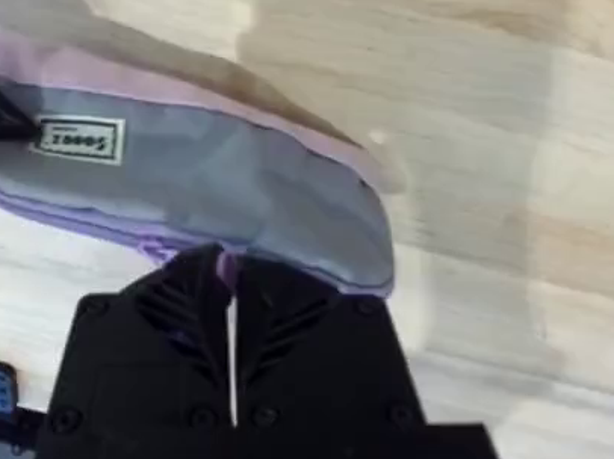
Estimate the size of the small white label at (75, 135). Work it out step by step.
Physical size: about 3.7 cm
Edges: (42, 131), (122, 143)
Size in pixels = sqrt((122 - 42)^2 + (143 - 131)^2) = 81 px
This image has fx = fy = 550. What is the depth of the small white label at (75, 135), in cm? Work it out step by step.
Depth = focal length * physical size / size in pixels = 550 * 3.7 / 81 = 25.1 cm
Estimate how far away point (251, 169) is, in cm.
24.2
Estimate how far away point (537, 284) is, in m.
0.348
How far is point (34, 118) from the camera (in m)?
0.248
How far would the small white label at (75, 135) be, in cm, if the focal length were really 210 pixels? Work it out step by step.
Depth = focal length * physical size / size in pixels = 210 * 3.7 / 81 = 9.6 cm
